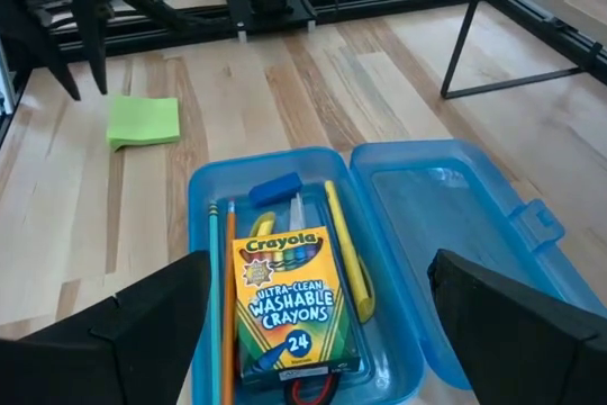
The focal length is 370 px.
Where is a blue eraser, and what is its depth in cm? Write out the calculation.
Location: (277, 188)
Edge pixels: (251, 201), (301, 182)
Apparent size = √((301 - 251)² + (201 - 182)²) = 53 px
Physical size ≈ 5.0 cm
Distance = focal length · physical size / apparent size = 370 · 5.0 / 53 = 34.9 cm
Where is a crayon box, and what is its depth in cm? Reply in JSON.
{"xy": [290, 298], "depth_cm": 24.1}
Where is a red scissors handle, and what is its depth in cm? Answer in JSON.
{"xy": [307, 388], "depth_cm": 23.7}
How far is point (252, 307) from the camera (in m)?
0.239
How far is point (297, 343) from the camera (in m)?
0.224
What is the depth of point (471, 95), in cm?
45.3
